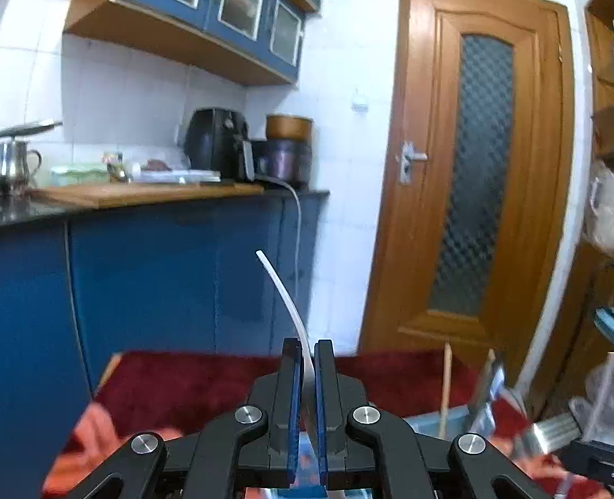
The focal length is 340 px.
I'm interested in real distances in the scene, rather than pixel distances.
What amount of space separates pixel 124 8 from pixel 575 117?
175.5 centimetres

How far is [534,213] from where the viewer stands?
1.223 m

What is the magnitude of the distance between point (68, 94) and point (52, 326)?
0.785m

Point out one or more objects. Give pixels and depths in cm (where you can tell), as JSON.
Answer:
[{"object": "wooden door", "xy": [471, 172], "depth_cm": 129.1}, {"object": "white plastic fork", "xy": [283, 294]}]

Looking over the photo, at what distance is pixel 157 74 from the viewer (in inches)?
44.28

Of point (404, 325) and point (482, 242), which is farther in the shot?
point (404, 325)

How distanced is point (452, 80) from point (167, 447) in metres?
1.545

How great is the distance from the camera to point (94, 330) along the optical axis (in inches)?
23.24

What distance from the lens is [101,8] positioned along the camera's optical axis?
0.610 m

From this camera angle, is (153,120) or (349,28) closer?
(153,120)

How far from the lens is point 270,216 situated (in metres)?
1.200

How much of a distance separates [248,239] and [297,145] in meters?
0.558

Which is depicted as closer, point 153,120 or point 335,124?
point 153,120

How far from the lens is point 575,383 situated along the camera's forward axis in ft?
1.875

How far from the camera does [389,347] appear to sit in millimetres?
1537

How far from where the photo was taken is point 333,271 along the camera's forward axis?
167.7cm

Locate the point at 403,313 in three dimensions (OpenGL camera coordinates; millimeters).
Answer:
(444, -292, -1488)

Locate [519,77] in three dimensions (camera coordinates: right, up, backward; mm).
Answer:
(932, 771, -1125)
